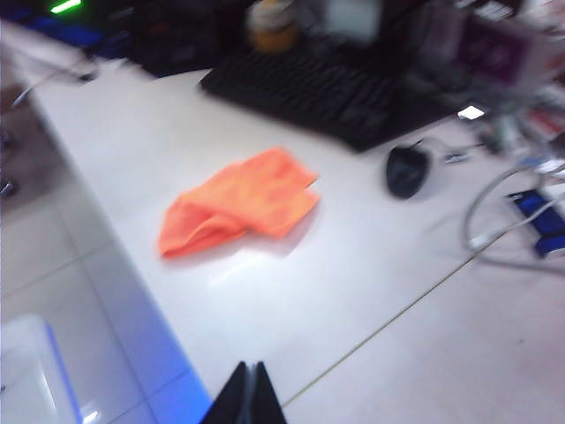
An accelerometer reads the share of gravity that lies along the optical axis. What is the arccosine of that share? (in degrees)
42°
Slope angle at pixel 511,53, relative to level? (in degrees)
88°
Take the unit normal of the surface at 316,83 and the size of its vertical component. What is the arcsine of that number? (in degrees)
81°
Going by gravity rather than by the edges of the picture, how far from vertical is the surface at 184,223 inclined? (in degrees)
70°
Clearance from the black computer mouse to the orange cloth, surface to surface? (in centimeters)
10 cm
